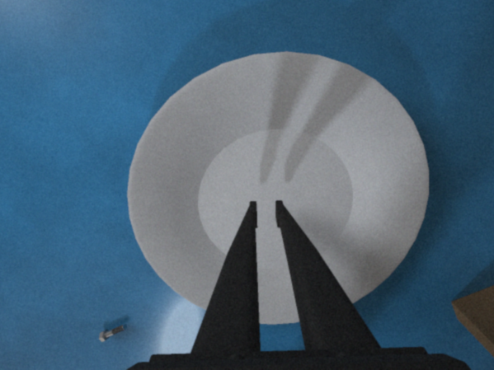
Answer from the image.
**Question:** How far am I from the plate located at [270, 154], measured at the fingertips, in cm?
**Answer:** It measures 4.5 cm.

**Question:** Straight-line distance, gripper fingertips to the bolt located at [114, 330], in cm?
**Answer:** Around 22.5 cm, I'd say.

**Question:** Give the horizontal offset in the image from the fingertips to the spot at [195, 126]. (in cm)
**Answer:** 5.4 cm to the left, more or less.

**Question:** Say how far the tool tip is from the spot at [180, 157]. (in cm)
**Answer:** roughly 8.0 cm

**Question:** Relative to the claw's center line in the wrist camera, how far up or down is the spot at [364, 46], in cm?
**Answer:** The spot at [364, 46] is 11.9 cm up.

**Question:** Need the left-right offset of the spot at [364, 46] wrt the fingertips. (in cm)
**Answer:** 7.0 cm to the right, roughly.

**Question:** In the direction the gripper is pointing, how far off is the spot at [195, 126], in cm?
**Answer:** 1.2 cm forward.

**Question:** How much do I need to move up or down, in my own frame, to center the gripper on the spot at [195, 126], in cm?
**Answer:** 6.5 cm up in the tool frame.

